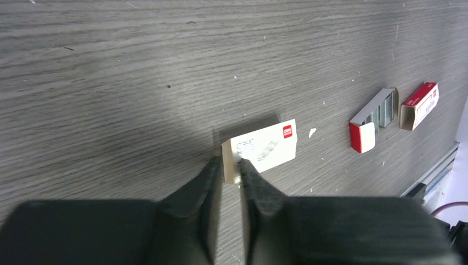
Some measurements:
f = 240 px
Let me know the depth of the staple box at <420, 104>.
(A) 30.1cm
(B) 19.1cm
(A) 30.1cm
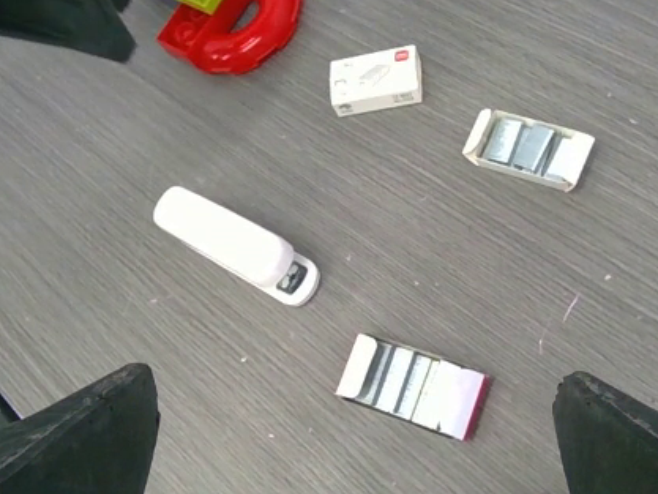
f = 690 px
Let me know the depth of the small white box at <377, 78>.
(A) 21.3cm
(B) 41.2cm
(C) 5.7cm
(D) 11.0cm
(B) 41.2cm
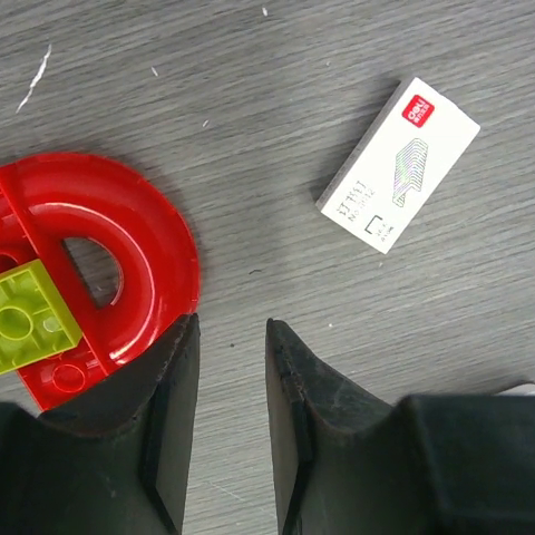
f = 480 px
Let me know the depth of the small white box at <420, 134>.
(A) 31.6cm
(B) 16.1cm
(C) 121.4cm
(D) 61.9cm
(B) 16.1cm
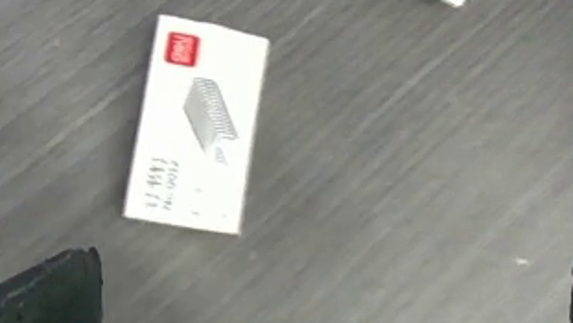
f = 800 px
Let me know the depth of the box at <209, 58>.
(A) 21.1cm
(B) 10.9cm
(A) 21.1cm
